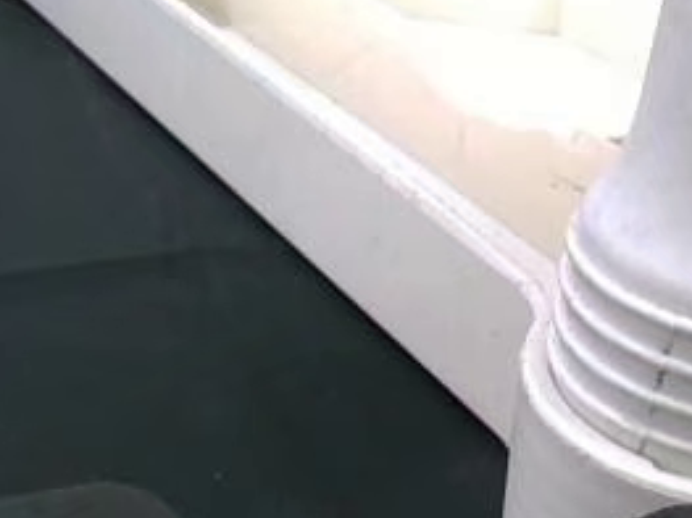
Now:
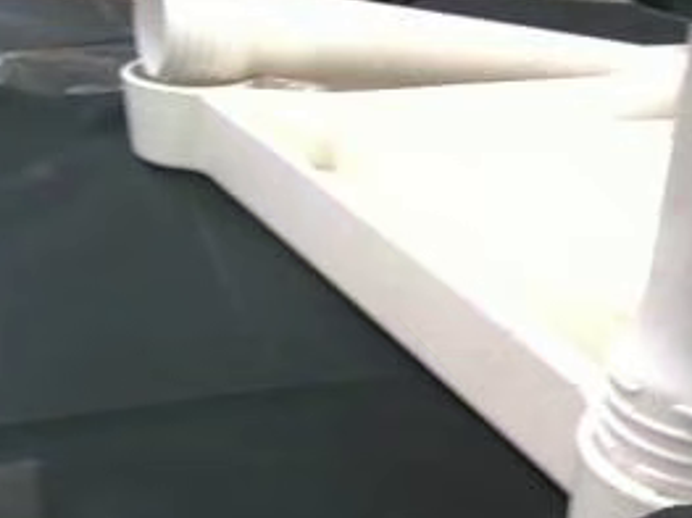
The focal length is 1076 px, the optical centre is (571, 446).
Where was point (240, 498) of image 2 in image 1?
[121, 407]
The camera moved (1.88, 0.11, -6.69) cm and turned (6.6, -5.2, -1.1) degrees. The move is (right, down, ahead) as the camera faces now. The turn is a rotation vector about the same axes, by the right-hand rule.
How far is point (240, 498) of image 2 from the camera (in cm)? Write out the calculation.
Same point in image 1: (121, 407)
Lens distortion: small
With the camera's turn undone = (121, 407) rotated by (-6.6, 5.2, 1.1) degrees = (231, 523)
Disparity in y = 523 - 498 = 25 px
Pixels from centre = 523 - 446 = 77 px
Depth = (focal length * move down - pixels from centre * move ahead) / disparity = (1076 * 0.11 - 77 * (-6.69)) / 25 = (118.36 - (-515.13)) / 25 = 633.49 / 25 = 25.3 cm
